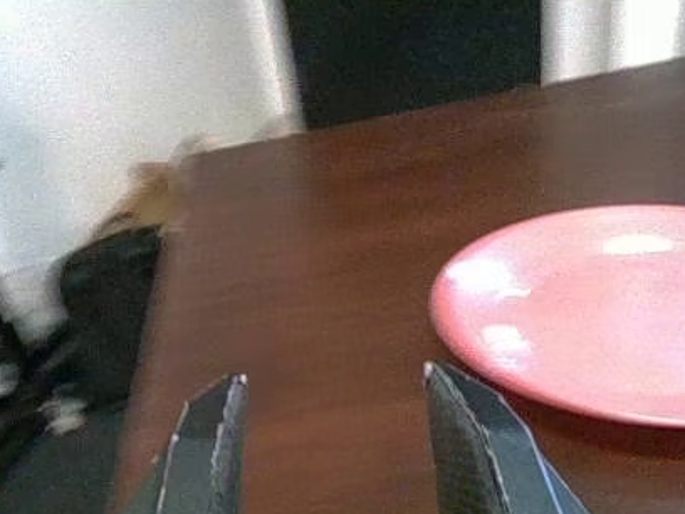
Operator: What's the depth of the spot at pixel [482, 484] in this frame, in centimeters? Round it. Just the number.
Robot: 8
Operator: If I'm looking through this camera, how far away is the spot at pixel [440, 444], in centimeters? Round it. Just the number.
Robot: 9
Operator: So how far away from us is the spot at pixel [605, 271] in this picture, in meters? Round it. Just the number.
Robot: 0.41
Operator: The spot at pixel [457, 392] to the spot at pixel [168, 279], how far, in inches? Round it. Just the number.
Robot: 17
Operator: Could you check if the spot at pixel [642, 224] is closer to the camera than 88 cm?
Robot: yep
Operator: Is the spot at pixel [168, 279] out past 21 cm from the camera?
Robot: yep
